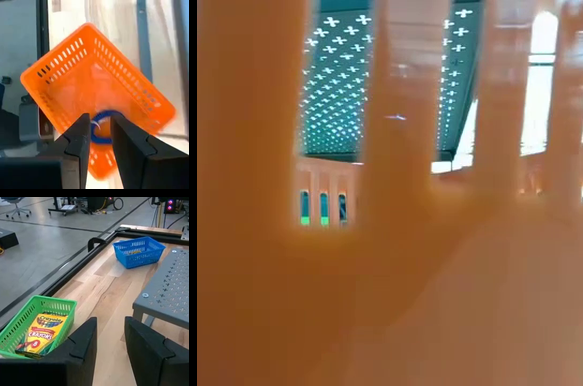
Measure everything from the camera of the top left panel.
1. Between the surface at (8,34) and the surface at (175,53), which is nearer the lens?
The surface at (175,53)
2. From where this photo was taken, how far away is the surface at (120,87)? Write numbers in words.
Ten inches
3. Let me know the depth of the orange basket at pixel (93,94). Write numbers in words.
Ten inches
4. Camera distance of the surface at (178,87)? Write numbers in words.
Ten inches
